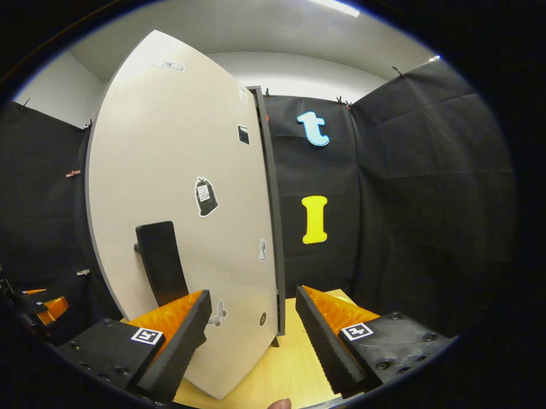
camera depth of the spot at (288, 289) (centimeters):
93
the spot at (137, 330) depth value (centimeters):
5
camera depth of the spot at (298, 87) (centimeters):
98
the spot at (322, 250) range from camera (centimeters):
95
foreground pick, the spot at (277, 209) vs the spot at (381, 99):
spot at (277, 209)
